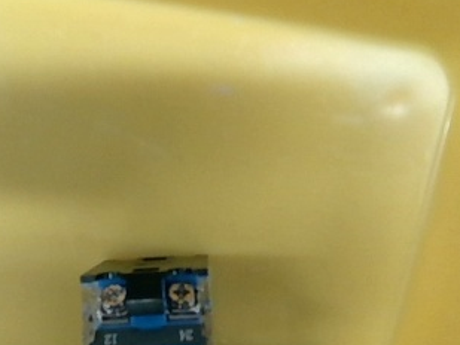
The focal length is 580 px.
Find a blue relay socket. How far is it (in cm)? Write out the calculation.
Position in the image: (148, 308)
Endpoints: (84, 344), (210, 337)
Size in the image = √((210 - 84)² + (344 - 337)²) = 126 px
Real size ≈ 2.7 cm
Distance = focal length × real size / size in the image = 580 × 2.7 / 126 = 12.4 cm
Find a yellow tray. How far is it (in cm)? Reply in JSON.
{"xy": [6, 76], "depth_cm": 14.8}
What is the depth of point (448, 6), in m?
0.120
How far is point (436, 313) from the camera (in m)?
0.141
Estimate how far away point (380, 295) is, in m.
0.152
